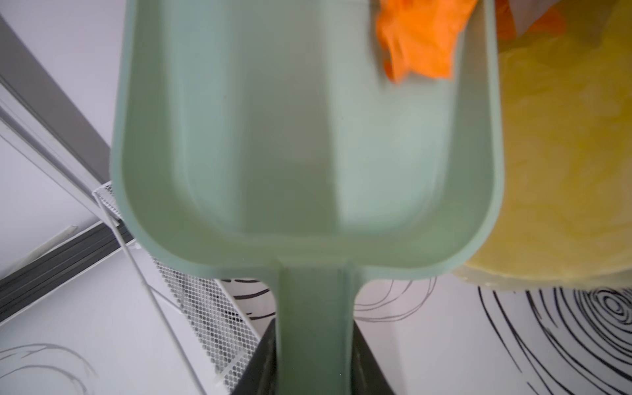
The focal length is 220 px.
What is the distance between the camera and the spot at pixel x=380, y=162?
4.2 inches

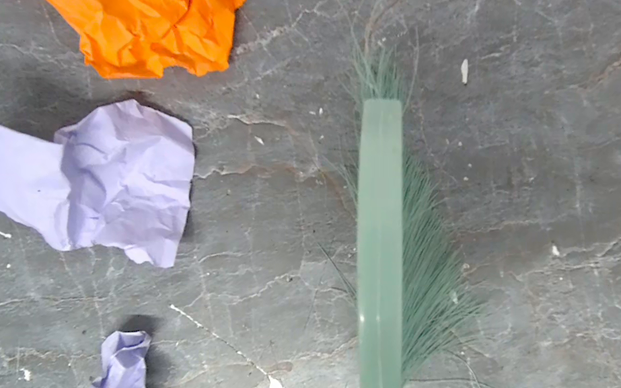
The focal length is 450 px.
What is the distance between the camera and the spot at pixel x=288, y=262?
7.7 inches

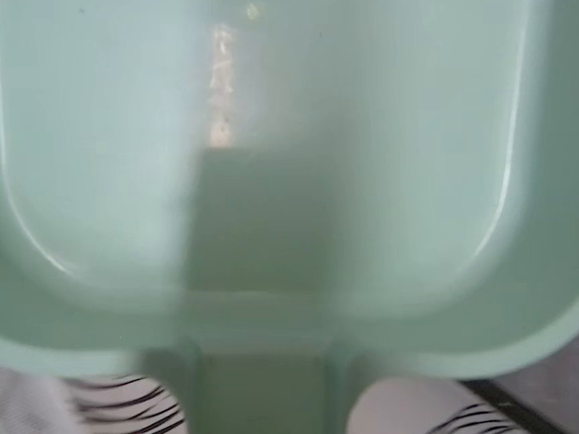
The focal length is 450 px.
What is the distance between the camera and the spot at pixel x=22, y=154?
4.3 inches

